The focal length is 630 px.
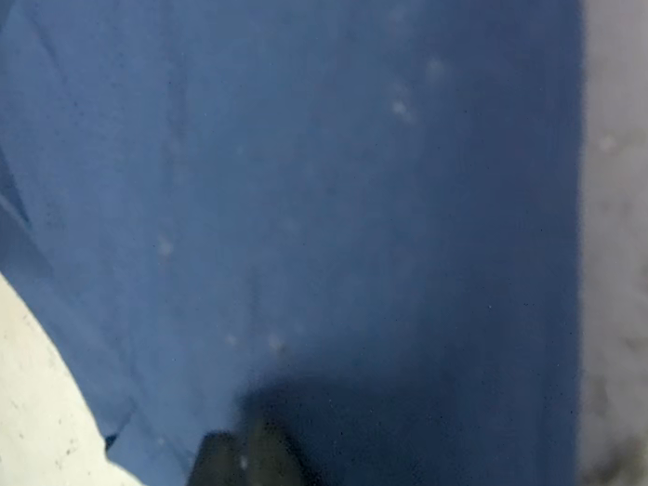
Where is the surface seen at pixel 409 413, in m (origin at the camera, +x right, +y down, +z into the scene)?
(0.010, 0.019, 0.085)

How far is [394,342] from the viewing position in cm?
8.3

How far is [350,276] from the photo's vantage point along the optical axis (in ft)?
0.273

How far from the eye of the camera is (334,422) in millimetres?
92

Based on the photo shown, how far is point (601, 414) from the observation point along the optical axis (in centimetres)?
8.2

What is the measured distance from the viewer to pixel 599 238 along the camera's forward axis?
75 mm

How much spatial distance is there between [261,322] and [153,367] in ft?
0.103

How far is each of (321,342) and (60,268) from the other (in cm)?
6.7

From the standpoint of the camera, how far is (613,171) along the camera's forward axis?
2.80 inches

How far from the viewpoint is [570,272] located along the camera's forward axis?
7.3cm

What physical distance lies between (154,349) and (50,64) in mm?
51

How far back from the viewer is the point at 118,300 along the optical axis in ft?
0.387

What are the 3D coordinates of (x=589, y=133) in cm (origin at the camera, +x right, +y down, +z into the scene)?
(2.8, -1.2, 7.1)

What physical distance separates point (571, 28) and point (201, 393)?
0.075m

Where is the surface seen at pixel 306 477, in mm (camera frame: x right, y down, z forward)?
(-3, 30, 96)

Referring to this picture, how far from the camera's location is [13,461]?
0.192 meters
